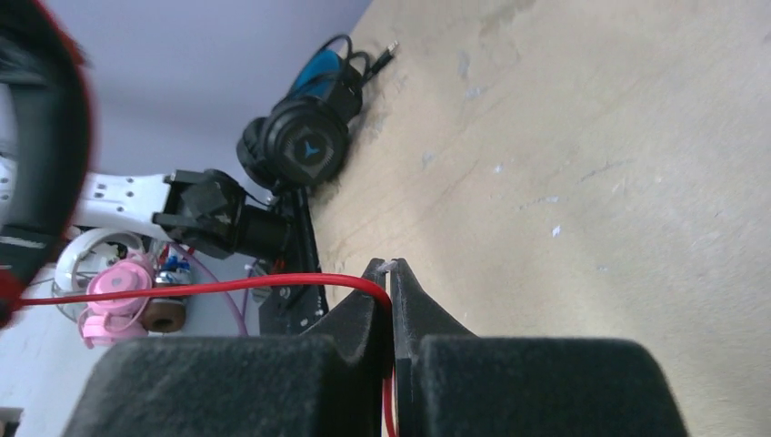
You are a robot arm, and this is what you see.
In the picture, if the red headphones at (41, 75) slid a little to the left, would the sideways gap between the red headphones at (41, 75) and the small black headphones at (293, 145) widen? Yes.
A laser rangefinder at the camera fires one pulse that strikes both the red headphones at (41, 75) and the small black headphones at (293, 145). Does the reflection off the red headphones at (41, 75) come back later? No.
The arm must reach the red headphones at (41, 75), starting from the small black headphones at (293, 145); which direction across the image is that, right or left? Left.
